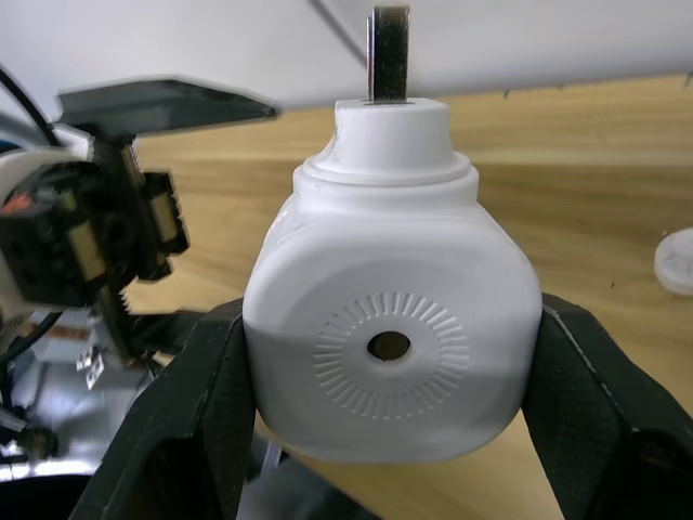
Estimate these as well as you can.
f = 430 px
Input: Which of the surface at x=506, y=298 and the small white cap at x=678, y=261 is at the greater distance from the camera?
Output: small white cap at x=678, y=261
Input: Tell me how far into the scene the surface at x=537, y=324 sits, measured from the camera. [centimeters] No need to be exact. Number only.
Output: 8
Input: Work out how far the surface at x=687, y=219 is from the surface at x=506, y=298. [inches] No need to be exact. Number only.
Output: 8
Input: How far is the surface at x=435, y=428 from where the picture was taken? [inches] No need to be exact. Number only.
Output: 3
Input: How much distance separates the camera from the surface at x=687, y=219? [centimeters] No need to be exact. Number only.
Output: 22
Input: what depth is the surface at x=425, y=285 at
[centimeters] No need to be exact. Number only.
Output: 8
